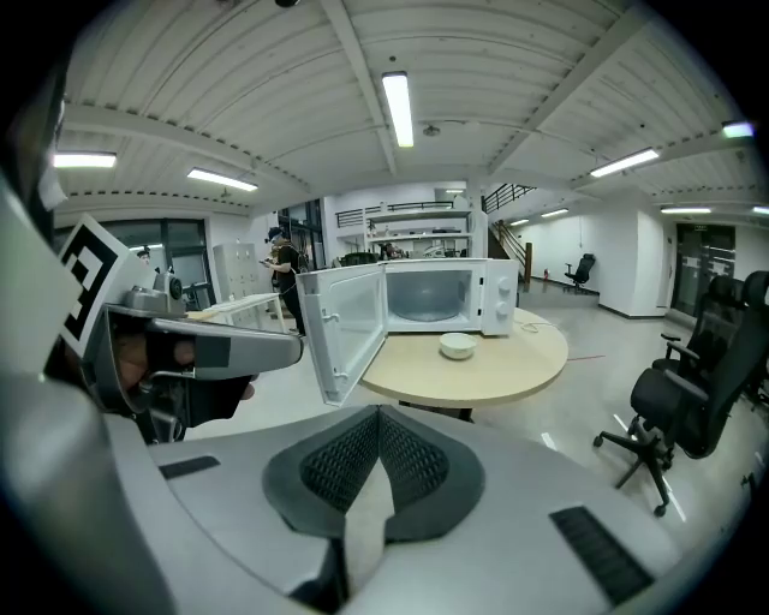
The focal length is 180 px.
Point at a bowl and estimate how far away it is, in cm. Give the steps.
Pixel: (458, 346)
Opposite edges: (440, 346), (475, 346)
Apparent span = 475 − 440 = 35 px
Real span ≈ 9.1 cm
Depth = focal length × real span ÷ apparent span = 180 × 9.1 ÷ 35 = 46.8 cm
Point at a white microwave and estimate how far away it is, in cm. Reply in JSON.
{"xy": [351, 306], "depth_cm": 38.4}
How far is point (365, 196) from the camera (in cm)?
457.6
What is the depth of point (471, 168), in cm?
272.3
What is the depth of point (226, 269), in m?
3.02
